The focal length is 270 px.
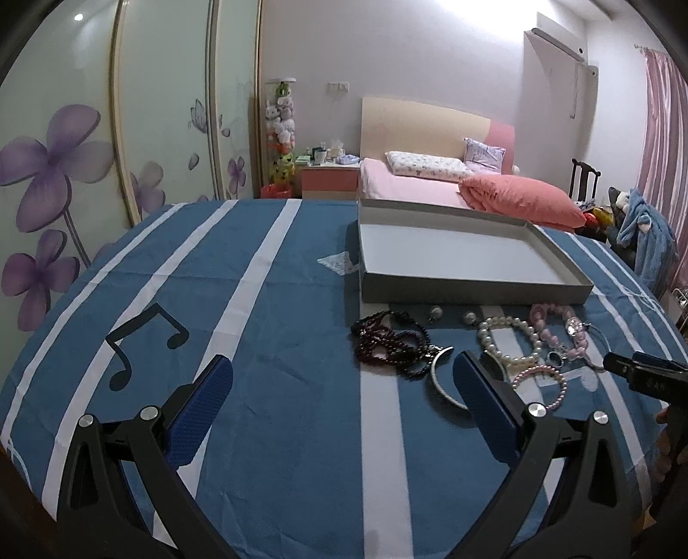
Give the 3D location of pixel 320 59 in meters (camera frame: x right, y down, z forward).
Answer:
(-0.187, -1.788, 1.606)

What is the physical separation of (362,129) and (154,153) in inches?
63.92

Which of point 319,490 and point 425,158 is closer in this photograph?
point 319,490

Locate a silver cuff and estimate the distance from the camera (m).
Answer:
[435, 379], 0.176 m

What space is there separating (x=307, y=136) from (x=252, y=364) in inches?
87.69

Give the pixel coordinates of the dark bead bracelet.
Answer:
(387, 344)

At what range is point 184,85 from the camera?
2.734 ft

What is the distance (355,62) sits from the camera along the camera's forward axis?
162.7 centimetres

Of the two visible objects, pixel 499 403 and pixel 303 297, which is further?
pixel 303 297

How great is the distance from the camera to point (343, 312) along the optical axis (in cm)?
24.1

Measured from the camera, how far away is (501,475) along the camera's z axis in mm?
116

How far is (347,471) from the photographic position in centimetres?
12.9

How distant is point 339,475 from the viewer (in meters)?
0.126

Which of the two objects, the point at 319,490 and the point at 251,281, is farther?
the point at 251,281

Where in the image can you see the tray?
(473, 295)

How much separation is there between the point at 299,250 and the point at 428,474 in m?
0.277

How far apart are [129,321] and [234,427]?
0.562ft

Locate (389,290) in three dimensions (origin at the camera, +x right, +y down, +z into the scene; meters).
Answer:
(0.043, 0.010, 0.241)

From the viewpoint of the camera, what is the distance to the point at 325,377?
0.185 metres

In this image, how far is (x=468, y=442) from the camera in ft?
0.460
